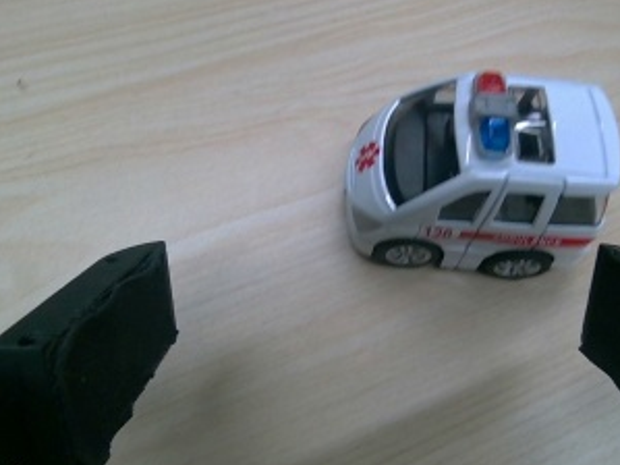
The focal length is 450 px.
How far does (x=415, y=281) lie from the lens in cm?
11.9

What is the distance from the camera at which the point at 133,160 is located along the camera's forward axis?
0.451ft

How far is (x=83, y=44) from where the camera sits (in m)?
0.16

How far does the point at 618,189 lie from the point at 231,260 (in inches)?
4.58

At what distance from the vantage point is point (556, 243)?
3.99 inches

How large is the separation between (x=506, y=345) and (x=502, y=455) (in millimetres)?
26

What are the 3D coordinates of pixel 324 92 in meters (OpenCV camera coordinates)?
(0.005, -0.046, 0.147)

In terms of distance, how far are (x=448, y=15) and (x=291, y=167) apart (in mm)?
86

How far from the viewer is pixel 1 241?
0.418 feet

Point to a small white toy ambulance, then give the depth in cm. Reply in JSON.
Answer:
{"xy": [486, 185], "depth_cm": 9.0}

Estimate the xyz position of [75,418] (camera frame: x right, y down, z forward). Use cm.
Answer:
(-3.2, 2.5, 6.3)

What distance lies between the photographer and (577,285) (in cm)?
11.7

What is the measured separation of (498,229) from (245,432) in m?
0.07

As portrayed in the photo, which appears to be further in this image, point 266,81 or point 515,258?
point 266,81

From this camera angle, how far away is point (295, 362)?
0.366ft

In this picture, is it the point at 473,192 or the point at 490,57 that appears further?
the point at 490,57

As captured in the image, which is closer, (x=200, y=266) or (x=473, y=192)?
(x=473, y=192)

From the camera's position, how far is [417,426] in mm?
104
